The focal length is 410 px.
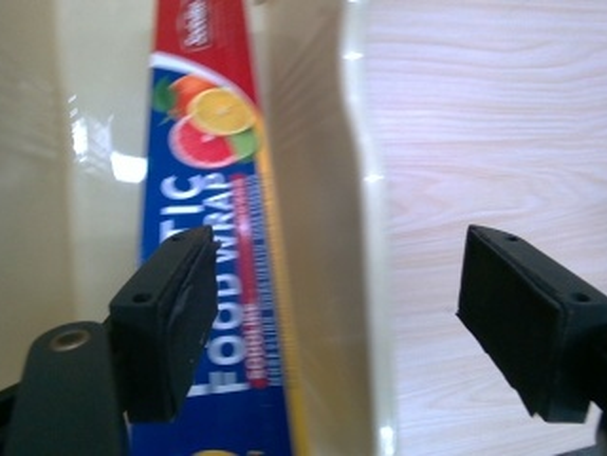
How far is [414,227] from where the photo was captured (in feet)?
1.108

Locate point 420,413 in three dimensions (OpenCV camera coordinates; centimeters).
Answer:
(9.8, 15.5, 34.5)

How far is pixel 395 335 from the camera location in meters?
0.337

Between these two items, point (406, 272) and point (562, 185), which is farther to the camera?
point (562, 185)

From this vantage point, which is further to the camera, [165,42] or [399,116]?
[399,116]

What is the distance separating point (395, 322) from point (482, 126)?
18.1 cm

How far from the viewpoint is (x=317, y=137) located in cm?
20.3

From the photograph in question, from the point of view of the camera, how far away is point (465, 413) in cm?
35.8

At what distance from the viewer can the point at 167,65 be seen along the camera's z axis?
0.190 m

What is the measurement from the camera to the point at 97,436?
1.89 inches

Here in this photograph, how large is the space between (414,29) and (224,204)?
0.254 meters

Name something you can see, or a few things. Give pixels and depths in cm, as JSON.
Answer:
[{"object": "box", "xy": [209, 143], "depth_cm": 17.6}]

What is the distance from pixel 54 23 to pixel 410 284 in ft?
1.039

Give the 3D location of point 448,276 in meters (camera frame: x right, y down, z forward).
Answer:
(0.122, 0.041, 0.348)

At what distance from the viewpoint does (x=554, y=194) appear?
0.374 metres

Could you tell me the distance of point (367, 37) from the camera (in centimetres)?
32.1

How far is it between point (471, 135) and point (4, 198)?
1.084 ft

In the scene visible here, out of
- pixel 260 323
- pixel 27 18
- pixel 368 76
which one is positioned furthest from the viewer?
pixel 368 76
